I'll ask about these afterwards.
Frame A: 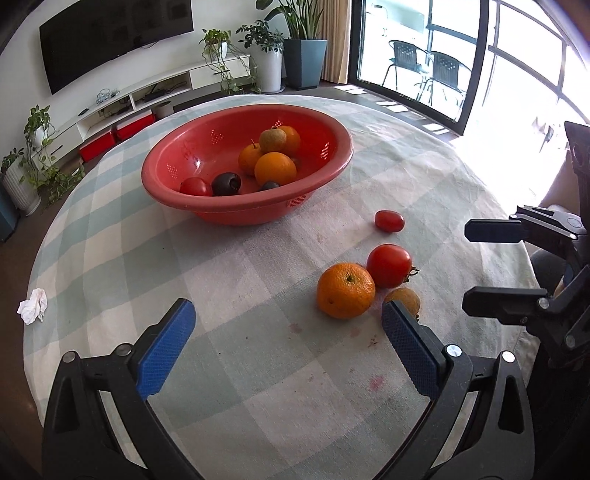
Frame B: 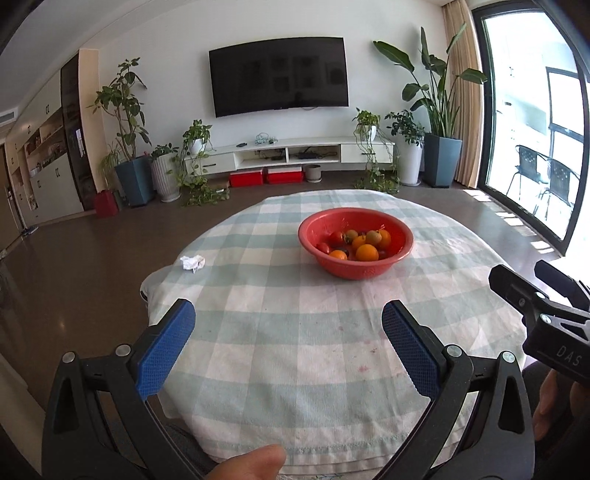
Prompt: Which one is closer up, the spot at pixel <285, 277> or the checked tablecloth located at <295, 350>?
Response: checked tablecloth located at <295, 350>

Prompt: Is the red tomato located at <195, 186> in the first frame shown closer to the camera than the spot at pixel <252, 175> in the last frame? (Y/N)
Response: Y

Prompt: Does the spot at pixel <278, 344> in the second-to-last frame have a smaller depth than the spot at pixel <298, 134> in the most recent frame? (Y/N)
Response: Y

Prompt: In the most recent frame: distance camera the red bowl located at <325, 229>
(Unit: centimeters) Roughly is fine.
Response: 44

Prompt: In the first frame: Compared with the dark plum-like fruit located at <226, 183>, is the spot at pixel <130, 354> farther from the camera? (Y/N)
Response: N

